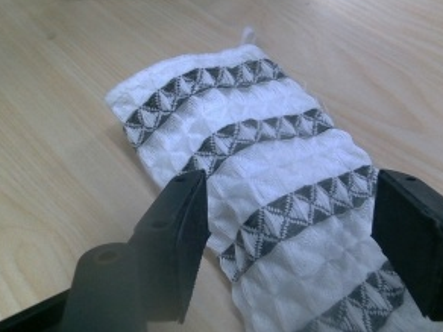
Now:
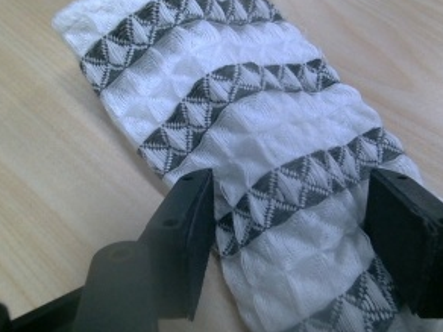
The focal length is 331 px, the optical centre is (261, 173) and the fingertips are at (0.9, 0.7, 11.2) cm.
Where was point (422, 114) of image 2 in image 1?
[429, 153]
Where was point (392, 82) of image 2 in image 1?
[403, 124]
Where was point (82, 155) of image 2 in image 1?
[122, 197]
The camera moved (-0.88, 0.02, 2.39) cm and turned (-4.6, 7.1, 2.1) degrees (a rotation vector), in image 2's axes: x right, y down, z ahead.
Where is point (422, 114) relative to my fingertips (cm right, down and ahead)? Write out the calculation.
Same point in image 1: (429, 153)
Lens distortion: small
With the camera's turn undone = (429, 153) rotated by (4.6, -7.1, -2.1) degrees = (380, 123)
Disparity in x = 380 - 422 = -42 px
Pixels from centre = 380 - 261 = 119 px
Depth = (focal length * move right - pixels from centre * move ahead) / disparity = (331 * (-0.88) - 119 * 2.39) / (-42) = (-291.28 - 284.41) / (-42) = -575.69 / (-42) = 13.7 cm
Right of the camera = (x - centre x) * depth / focal length = (422 - 261) * 13.7 / 331 = 6.7 cm
Down from the camera = (y - centre y) * depth / focal length = (114 - 173) * 13.7 / 331 = -2.4 cm
From the fingertips = (right, down, depth) - fingertips = (6.7, -2.4, 13.7) - (0.9, 0.7, 11.2) = (5.8, -3.1, 2.5) cm
Between the fingers? no
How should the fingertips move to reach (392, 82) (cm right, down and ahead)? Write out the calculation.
Same point in image 1: (403, 124)
Lens distortion: small
With the camera's turn undone = (403, 124) rotated by (4.6, -7.1, -2.1) degrees = (356, 95)
Disparity in x = 356 - 392 = -36 px
Pixels from centre = 356 - 261 = 95 px
Depth = (focal length * move right - pixels from centre * move ahead) / disparity = (331 * (-0.88) - 95 * 2.39) / (-36) = (-291.28 - 227.05) / (-36) = -518.33 / (-36) = 14.4 cm
Right of the camera = (x - centre x) * depth / focal length = (392 - 261) * 14.4 / 331 = 5.7 cm
Down from the camera = (y - centre y) * depth / focal length = (82 - 173) * 14.4 / 331 = -4.0 cm
From the fingertips = (right, down, depth) - fingertips = (5.7, -4.0, 14.4) - (0.9, 0.7, 11.2) = (4.8, -4.7, 3.2) cm
Between the fingers? no
